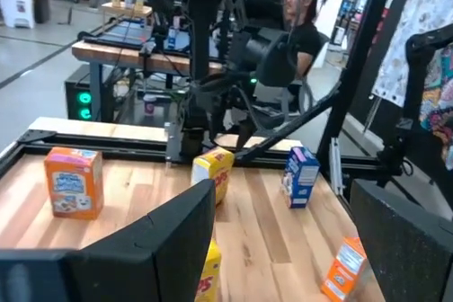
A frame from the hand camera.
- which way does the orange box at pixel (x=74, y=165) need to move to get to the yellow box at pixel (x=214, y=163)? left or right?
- right
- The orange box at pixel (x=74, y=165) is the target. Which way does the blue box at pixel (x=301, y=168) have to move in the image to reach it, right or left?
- left
